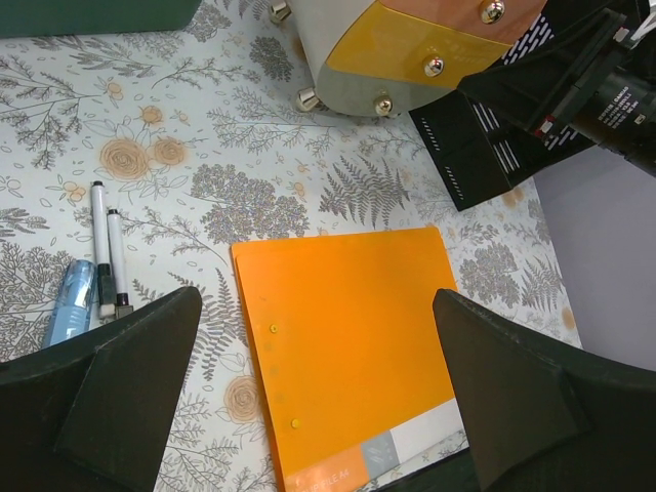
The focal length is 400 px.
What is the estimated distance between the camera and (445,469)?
1.504 ft

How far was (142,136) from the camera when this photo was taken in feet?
1.211

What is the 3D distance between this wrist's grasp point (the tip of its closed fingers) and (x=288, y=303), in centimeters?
25.1

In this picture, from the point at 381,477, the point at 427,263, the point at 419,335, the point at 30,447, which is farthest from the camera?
the point at 427,263

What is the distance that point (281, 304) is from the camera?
0.391 meters

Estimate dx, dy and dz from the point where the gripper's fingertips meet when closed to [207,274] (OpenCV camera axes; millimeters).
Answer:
(-101, 4, 218)

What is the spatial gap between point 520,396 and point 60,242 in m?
0.333

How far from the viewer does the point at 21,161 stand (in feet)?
1.015

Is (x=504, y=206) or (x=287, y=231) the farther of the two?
(x=504, y=206)

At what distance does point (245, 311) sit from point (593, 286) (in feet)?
2.191

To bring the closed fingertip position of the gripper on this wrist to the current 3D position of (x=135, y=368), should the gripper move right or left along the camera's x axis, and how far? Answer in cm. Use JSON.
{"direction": "left", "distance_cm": 4.5}

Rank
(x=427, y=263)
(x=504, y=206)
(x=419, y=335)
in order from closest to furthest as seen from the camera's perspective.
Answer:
1. (x=419, y=335)
2. (x=427, y=263)
3. (x=504, y=206)

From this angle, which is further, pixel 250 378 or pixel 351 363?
pixel 351 363

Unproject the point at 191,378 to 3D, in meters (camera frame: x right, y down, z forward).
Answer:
(-0.108, 0.108, 0.335)

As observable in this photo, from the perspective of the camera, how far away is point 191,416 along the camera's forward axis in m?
0.327

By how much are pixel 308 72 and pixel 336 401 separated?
0.394 meters

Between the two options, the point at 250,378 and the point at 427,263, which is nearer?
the point at 250,378

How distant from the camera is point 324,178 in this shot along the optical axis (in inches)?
18.78

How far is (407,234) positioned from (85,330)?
378 millimetres

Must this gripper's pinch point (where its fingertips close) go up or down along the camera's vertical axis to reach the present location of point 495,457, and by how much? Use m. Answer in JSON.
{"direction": "down", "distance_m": 0.034}

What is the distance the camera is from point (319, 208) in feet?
1.510

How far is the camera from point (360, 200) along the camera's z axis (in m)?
0.500

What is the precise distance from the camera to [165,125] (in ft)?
1.262

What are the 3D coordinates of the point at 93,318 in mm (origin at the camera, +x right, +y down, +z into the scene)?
(-175, 53, 308)

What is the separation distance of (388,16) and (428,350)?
0.356 meters

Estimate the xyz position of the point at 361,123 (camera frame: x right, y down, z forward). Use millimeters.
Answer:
(56, -170, 541)

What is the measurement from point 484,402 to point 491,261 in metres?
0.559
